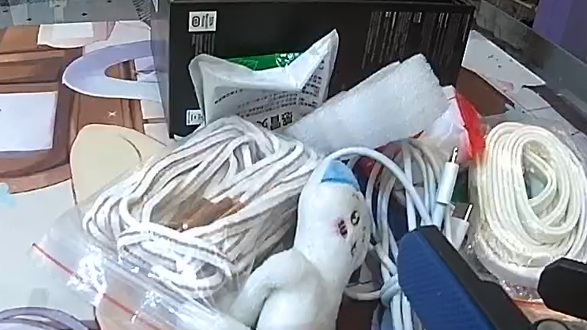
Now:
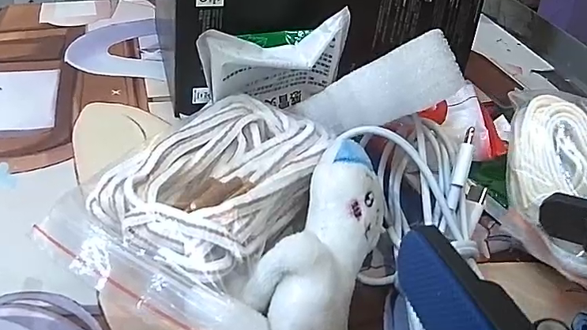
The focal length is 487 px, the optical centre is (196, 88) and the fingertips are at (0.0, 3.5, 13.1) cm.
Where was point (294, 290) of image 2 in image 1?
[281, 305]
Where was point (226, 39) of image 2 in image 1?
[217, 62]
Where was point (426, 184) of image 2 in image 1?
[411, 203]
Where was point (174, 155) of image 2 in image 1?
[168, 177]
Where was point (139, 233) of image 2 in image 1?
[133, 251]
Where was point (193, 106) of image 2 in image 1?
[187, 127]
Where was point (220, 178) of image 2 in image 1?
[212, 198]
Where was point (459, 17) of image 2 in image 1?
[447, 37]
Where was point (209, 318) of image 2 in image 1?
out of view
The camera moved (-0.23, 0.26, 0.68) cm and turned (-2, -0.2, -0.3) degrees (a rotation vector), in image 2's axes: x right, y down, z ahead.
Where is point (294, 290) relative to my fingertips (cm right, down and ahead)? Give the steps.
In image 1: (281, 305)
Lens distortion: large, but it has little effect on this depth
Corrected for the turn = (281, 305) rotated by (2, 0.2, 0.3) degrees = (280, 285)
Parallax in x = 280 − 294 = -14 px
Pixels from centre = 280 − 196 = 84 px
Depth = (focal length × move right − pixels from centre × move ahead) / parallax = (487 × (-0.23) − 84 × 0.68) / (-14) = (-112.01 − 57.12) / (-14) = -169.13 / (-14) = 12.1 cm
Right of the camera ≈ 2.6 cm
Down from the camera ≈ 5.4 cm
Offset = (right, down, depth) − fingertips = (2.6, 5.4, 12.1) − (0.0, 3.5, 13.1) = (2.6, 1.9, -1.0) cm
Would closing now pinch that exact spot? maybe
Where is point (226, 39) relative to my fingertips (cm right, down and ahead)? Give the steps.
In image 1: (217, 62)
Lens distortion: small
Corrected for the turn = (217, 62) rotated by (2, 0.2, 0.3) degrees = (219, 45)
Parallax in x = 219 − 226 = -7 px, too small to triangulate
Depth by eye ≈ 20.6 cm
Right of the camera = (x − centre x) × depth / focal length = (226 − 196) × 20.6 / 487 = 1.3 cm
Down from the camera = (y − centre y) × depth / focal length = (39 − 88) × 20.6 / 487 = -2.1 cm
Offset = (right, down, depth) − fingertips = (1.3, -2.1, 20.6) − (0.0, 3.5, 13.1) = (1.3, -5.6, 7.5) cm
Would closing now pinch that exact spot? no
